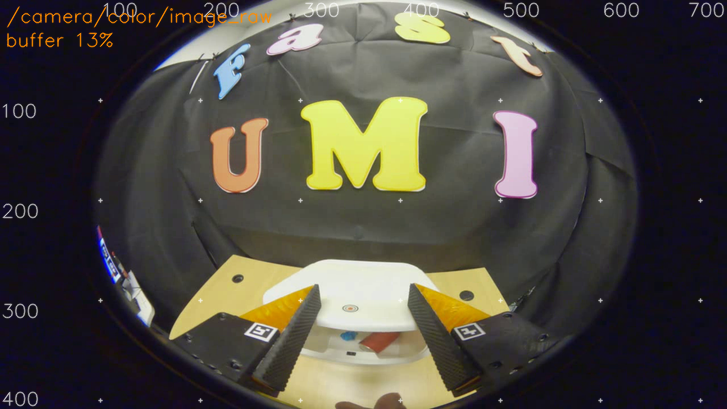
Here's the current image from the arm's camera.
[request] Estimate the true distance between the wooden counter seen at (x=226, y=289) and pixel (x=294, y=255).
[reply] 31.2cm.
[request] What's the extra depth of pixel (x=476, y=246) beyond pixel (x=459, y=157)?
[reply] 10.7cm.
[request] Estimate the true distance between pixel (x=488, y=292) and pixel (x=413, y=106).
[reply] 65.2cm.
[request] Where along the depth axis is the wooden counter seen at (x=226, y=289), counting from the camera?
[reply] 49.9cm.
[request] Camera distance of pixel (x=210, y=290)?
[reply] 47.5cm.
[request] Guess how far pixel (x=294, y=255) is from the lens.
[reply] 63.4cm.
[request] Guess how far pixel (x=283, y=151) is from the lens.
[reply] 47.2cm.
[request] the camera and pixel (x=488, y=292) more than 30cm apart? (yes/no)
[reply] Yes.
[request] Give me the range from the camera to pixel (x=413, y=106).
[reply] 36.8cm.
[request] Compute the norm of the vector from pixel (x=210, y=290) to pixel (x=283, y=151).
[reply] 62.4cm.
